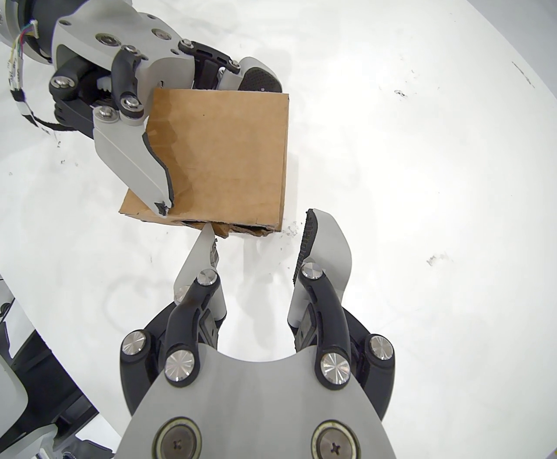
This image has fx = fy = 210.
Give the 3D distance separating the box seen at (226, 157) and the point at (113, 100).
Approximately 5.7 centimetres
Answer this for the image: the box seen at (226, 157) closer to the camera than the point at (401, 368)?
Yes
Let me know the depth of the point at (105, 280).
Approximately 20.8 centimetres
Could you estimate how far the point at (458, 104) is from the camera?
Approximately 18.1 centimetres
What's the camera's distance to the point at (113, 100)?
Approximately 9.7 centimetres
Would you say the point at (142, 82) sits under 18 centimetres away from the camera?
Yes
